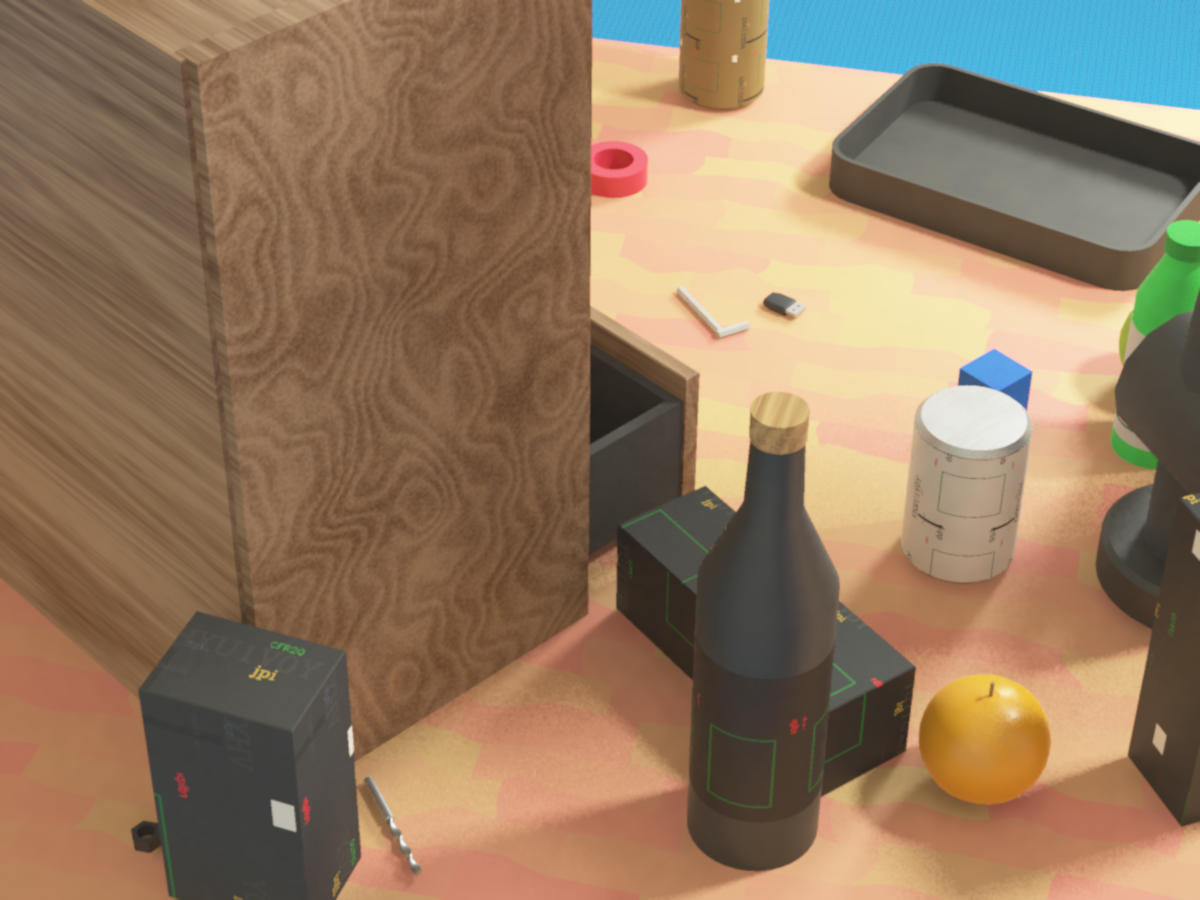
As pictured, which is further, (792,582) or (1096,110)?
(1096,110)

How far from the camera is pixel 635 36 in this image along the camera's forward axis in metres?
3.74

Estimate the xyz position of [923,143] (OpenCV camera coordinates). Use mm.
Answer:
(263, -249, 2021)

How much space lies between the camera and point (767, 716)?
1335 mm

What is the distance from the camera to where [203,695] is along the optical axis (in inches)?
50.73

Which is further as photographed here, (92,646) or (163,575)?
(92,646)

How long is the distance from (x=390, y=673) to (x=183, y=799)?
17.0cm

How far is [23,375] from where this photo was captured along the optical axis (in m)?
1.43

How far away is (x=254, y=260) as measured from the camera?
1222 mm

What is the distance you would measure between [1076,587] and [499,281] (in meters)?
0.47

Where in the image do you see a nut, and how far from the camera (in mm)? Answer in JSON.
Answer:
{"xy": [145, 831], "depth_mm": 1427}

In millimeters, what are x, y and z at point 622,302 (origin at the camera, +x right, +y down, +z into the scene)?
(17, -109, 1848)

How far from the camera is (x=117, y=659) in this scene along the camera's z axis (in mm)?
1513

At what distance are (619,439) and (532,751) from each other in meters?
0.21

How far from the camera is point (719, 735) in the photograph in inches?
53.37

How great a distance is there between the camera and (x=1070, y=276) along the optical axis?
1878 mm

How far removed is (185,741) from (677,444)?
1.429ft

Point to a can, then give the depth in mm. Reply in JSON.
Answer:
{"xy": [965, 484], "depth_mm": 1549}

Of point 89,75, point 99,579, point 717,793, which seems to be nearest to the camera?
point 89,75
